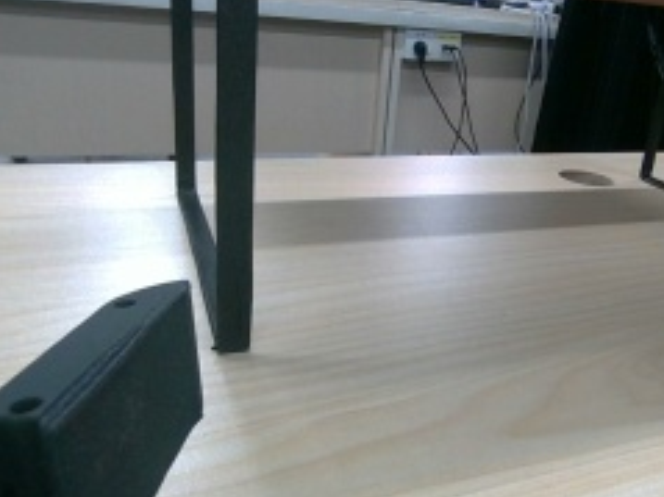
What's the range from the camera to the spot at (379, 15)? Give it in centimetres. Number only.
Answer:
140.3
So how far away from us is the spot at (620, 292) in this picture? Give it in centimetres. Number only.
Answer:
25.5
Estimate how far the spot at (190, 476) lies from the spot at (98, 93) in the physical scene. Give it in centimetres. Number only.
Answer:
134.5
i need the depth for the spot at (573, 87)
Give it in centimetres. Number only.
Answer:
142.4
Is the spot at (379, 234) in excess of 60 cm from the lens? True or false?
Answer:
False.
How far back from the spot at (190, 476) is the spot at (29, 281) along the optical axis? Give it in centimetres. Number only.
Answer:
9.7
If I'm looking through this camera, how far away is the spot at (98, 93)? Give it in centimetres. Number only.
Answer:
135.4
